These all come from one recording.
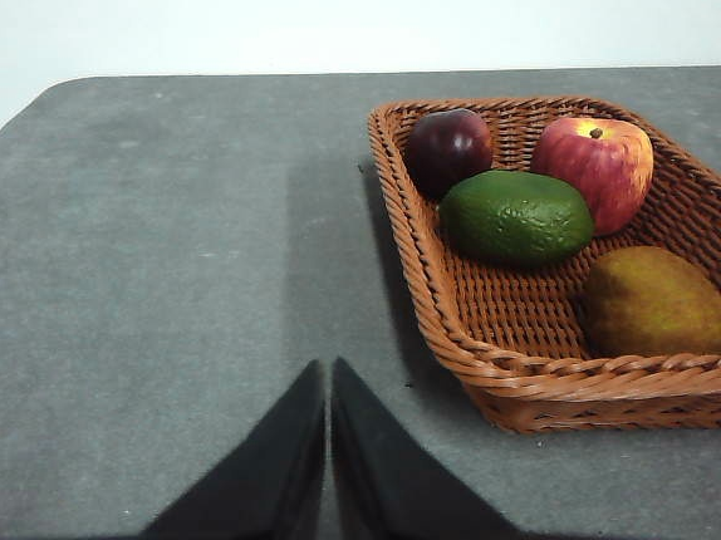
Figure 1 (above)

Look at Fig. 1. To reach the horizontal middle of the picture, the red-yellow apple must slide left.
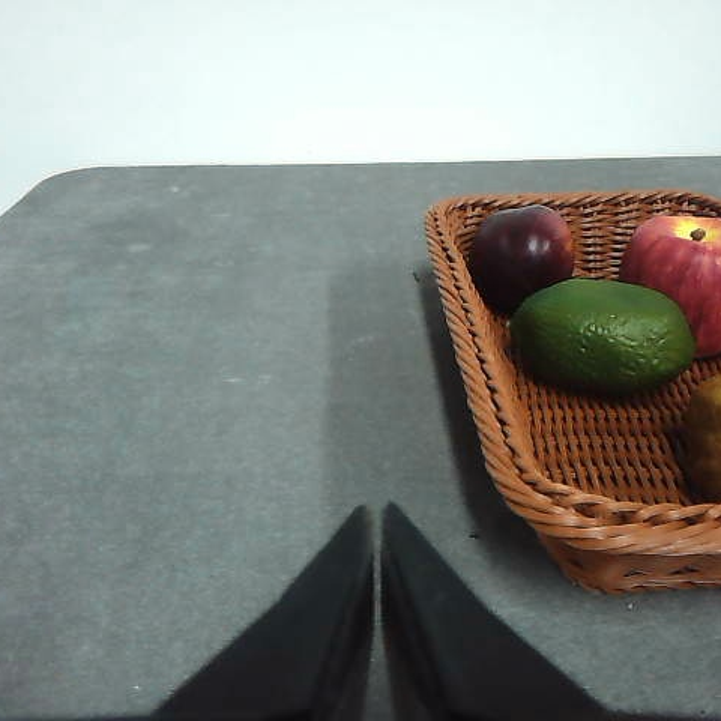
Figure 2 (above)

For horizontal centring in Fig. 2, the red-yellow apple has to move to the left.
